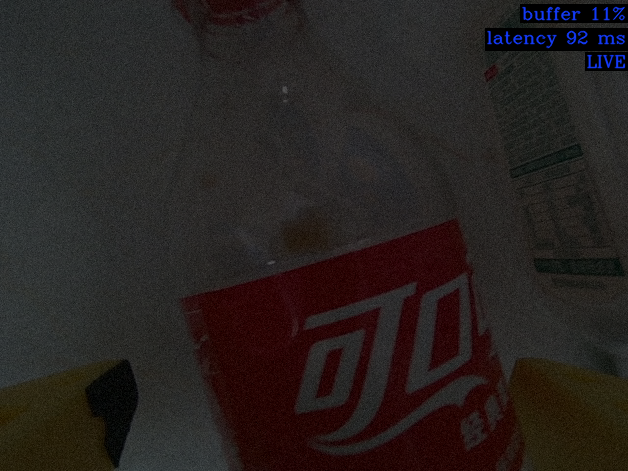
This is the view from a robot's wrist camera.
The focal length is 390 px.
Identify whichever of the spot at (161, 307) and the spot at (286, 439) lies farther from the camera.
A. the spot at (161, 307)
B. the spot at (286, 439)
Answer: A.
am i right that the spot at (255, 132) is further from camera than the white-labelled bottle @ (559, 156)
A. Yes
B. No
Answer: A.
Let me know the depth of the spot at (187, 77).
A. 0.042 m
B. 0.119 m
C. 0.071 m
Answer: B.
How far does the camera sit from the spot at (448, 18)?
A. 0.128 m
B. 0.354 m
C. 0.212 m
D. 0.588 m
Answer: A.
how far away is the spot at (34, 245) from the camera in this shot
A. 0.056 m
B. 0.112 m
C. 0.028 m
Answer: B.
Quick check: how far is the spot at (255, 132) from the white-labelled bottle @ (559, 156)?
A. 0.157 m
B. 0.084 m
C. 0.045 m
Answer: B.
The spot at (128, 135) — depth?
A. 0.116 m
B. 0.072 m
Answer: A.
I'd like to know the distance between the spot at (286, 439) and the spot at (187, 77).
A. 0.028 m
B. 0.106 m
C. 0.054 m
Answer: B.
